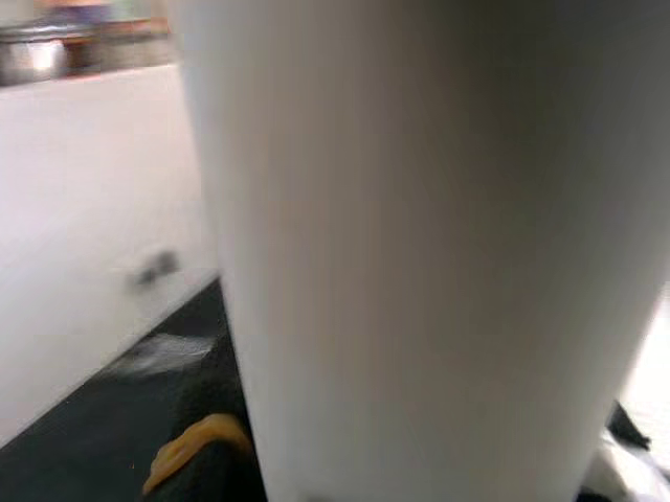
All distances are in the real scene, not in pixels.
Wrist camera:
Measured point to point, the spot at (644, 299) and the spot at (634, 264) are 0.009 m apart.
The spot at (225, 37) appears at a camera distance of 0.043 m.
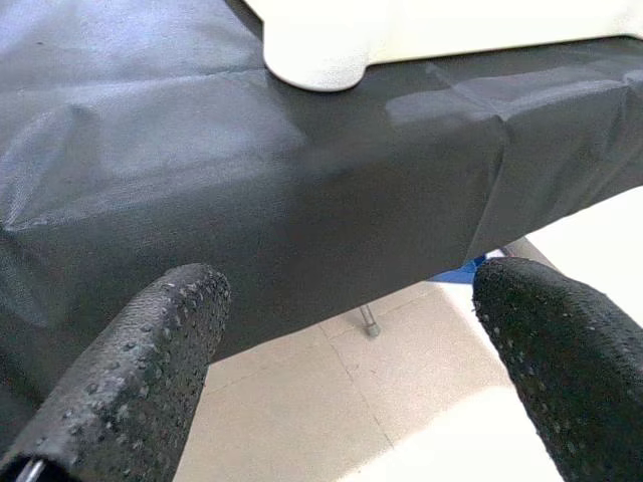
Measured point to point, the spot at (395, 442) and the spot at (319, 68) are 0.748 m apart.
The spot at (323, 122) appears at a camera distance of 0.236 m.
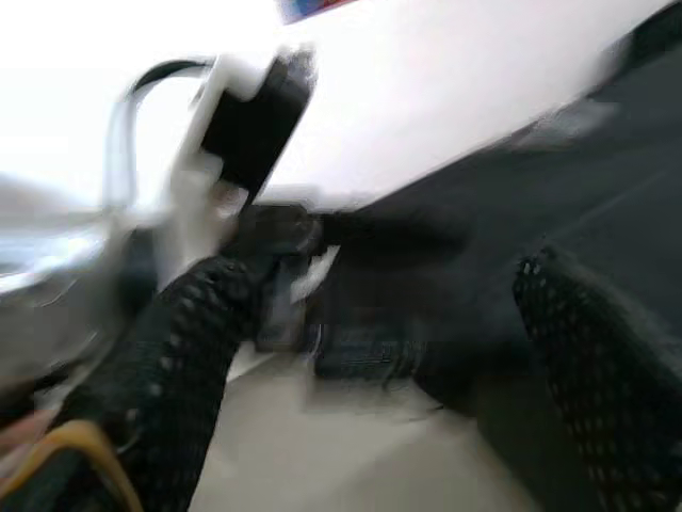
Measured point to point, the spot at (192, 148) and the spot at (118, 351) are 0.073 m apart.
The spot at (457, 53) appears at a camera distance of 0.804 m.
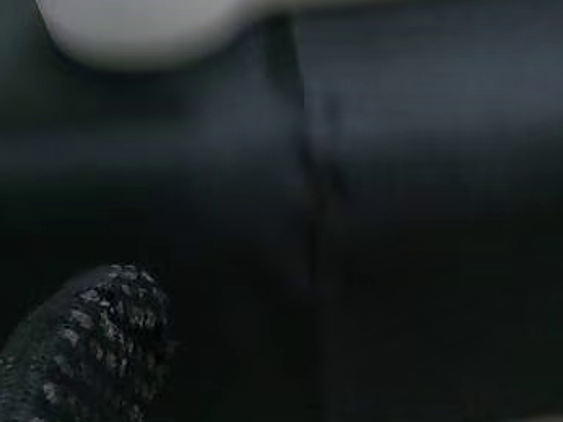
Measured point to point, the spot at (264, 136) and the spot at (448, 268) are 0.058 m apart.
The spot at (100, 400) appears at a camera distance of 0.076 m.
